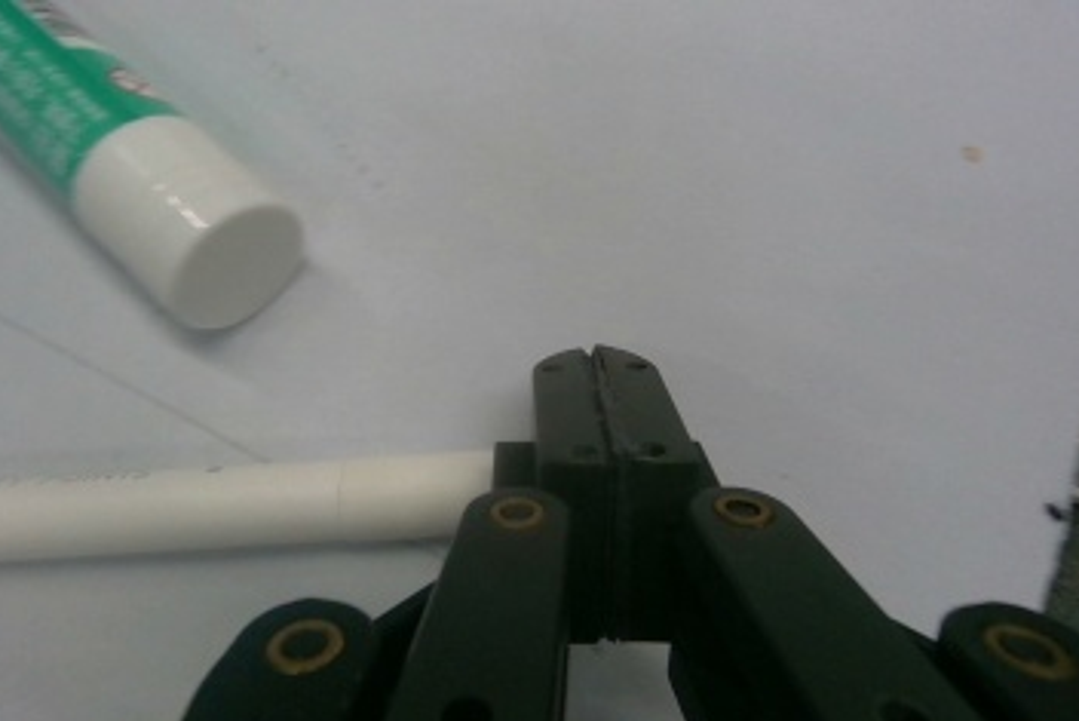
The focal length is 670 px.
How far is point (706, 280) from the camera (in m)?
0.12
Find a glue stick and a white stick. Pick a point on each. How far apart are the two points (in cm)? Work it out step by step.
Glue stick: pixel (194, 225), depth ≈ 10.1 cm
White stick: pixel (378, 498), depth ≈ 10.4 cm
Gap in the image plane ≈ 5.0 cm
Depth gap = 10.4 - 10.1 = 0.3 cm
Total distance = √(gap in the image plane² + depth gap²) = √(5.0² + 0.3²) = 5.0 cm
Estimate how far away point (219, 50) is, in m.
0.14
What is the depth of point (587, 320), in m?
0.12
